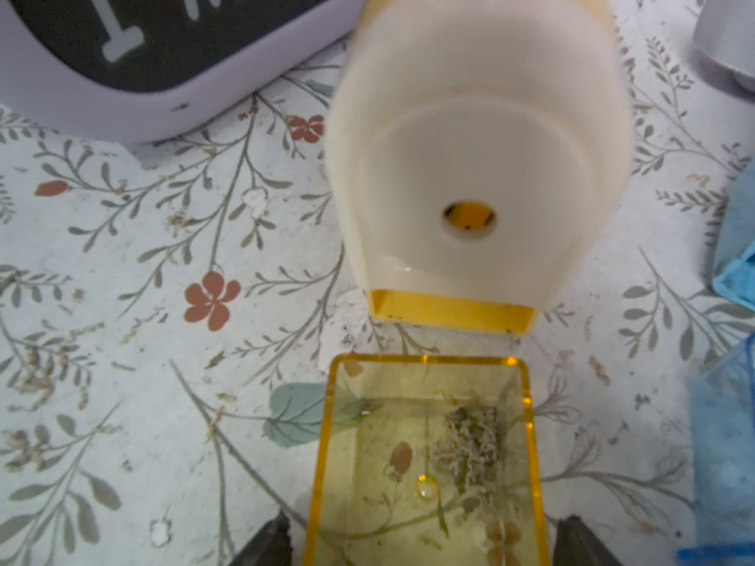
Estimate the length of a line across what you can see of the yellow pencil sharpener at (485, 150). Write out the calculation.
Real span: about 4.3 cm
Opposite edges: (326, 150), (631, 150)
Apparent span = 631 - 326 = 305 px
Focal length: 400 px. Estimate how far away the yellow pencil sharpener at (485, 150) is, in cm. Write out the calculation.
Depth = focal length * real span / apparent span = 400 * 4.3 / 305 = 5.6 cm
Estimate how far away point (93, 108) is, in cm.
12.3
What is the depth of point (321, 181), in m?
0.149
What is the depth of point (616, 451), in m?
0.111
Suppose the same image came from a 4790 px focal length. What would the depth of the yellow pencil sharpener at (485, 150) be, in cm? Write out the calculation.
Depth = focal length * real span / apparent span = 4790 * 4.3 / 305 = 67.5 cm
